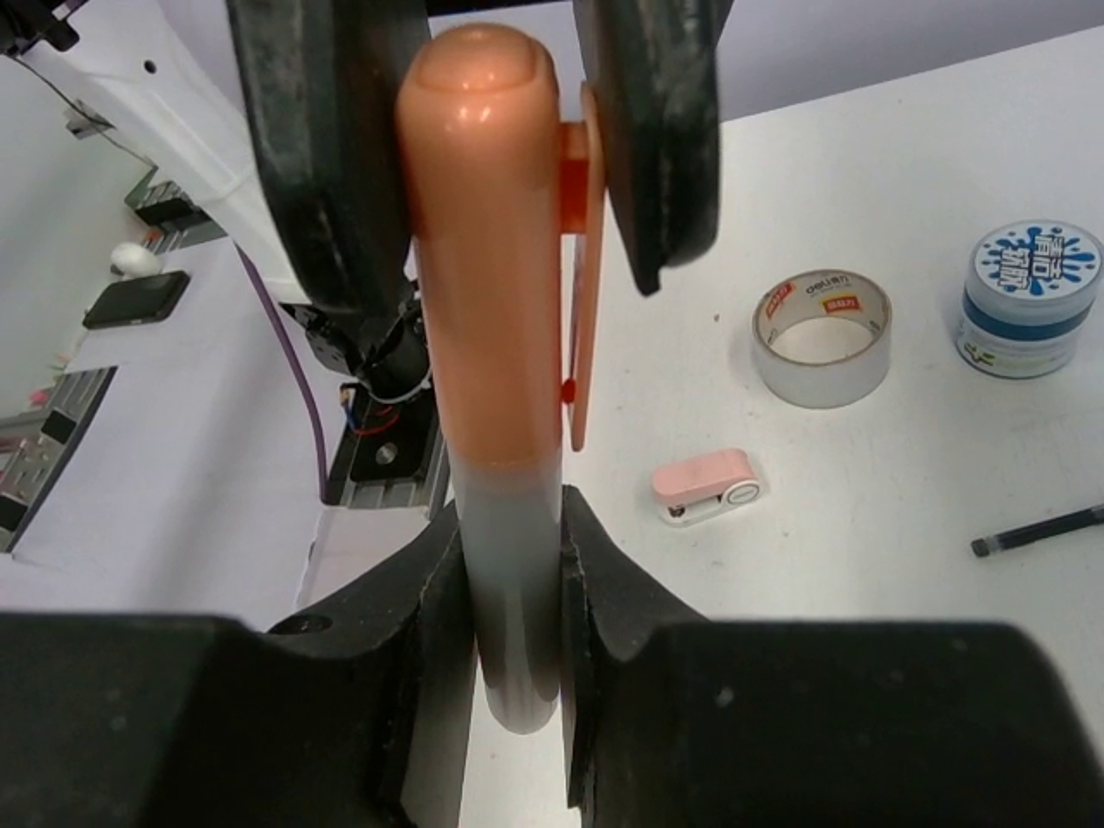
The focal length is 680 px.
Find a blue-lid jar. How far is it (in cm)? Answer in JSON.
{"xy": [1032, 280], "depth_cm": 36.5}
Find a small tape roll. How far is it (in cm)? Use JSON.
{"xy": [818, 294], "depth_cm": 46.7}
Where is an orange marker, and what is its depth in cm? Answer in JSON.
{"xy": [504, 176], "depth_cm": 5.4}
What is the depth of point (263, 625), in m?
0.518
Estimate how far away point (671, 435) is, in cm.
47.8
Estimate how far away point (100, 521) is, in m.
0.662
